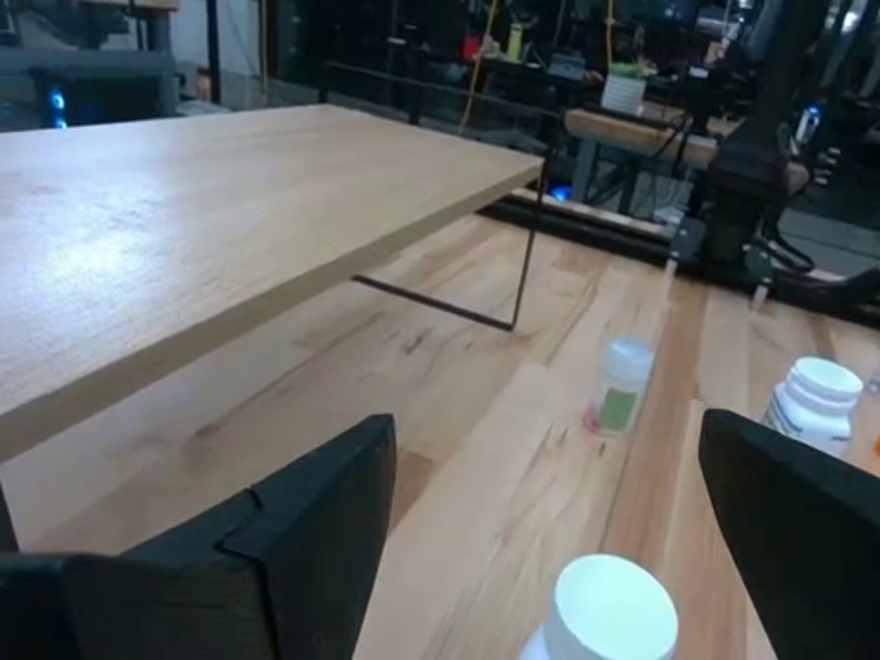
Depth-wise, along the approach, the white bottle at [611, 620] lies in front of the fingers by 0.04 m.
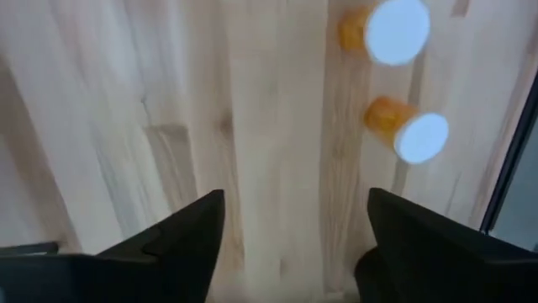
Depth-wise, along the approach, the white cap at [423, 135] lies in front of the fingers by 0.11 m.
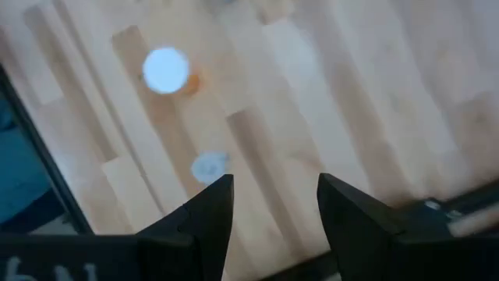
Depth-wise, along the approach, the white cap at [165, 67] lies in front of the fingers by 0.17 m.
